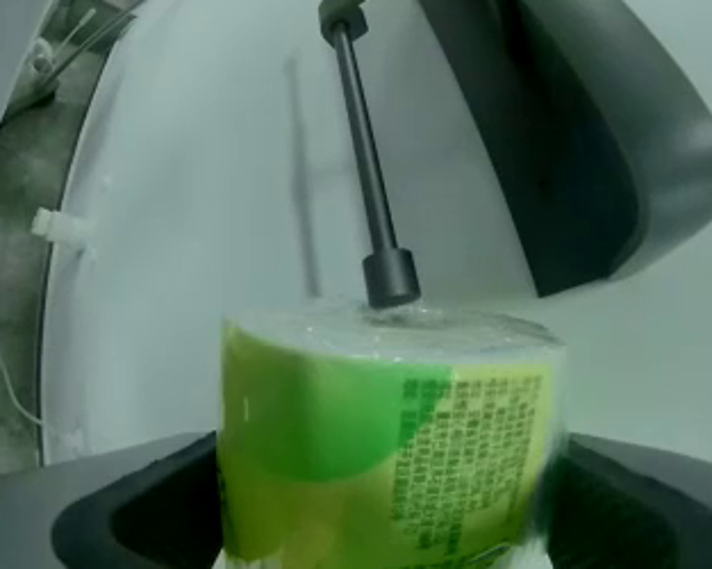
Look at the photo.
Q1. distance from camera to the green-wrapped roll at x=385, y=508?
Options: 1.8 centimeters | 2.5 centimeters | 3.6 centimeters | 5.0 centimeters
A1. 5.0 centimeters

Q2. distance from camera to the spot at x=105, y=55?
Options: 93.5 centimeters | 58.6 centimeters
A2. 93.5 centimeters

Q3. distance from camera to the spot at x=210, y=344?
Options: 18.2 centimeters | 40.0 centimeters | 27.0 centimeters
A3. 27.0 centimeters

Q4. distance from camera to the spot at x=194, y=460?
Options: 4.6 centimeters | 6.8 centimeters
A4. 6.8 centimeters

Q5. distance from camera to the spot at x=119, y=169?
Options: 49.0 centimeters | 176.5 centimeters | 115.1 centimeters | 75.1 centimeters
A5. 49.0 centimeters

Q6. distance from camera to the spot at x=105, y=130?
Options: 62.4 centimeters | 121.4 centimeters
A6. 62.4 centimeters

